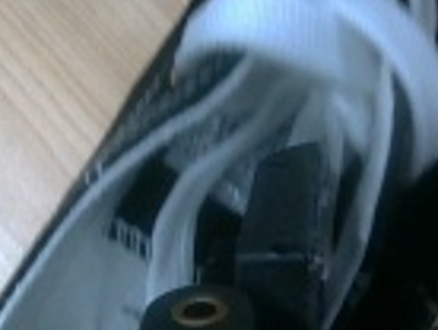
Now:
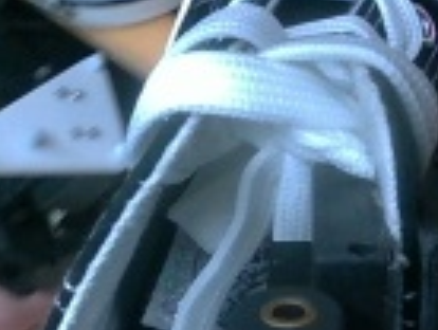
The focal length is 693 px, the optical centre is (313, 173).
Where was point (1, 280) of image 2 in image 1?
out of view
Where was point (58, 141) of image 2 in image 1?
out of view
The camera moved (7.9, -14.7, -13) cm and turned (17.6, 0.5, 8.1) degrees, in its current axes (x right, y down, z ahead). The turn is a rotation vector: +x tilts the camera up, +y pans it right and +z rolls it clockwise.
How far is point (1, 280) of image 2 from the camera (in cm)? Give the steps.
Match in image 1: out of view, so can't triangulate
Depth by eye ≈ 29.7 cm
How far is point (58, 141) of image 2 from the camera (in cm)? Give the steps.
Match in image 1: out of view, so can't triangulate
Depth by eye ≈ 26.3 cm
